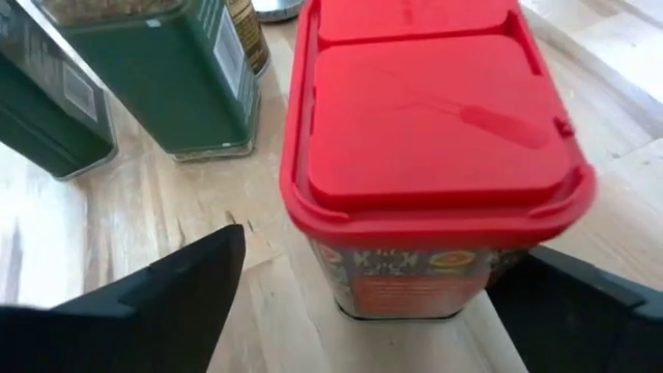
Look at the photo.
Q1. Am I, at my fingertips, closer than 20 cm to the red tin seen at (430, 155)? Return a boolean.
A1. true

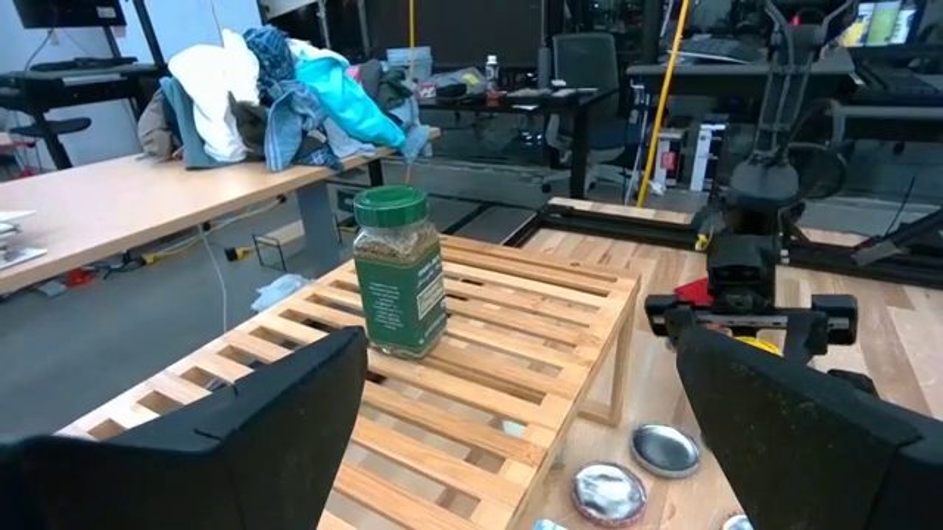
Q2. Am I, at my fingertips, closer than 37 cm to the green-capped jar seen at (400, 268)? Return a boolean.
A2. true

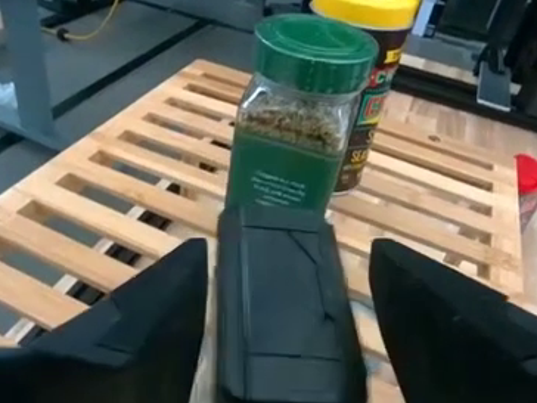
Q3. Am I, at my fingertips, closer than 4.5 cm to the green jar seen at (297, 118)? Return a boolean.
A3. false

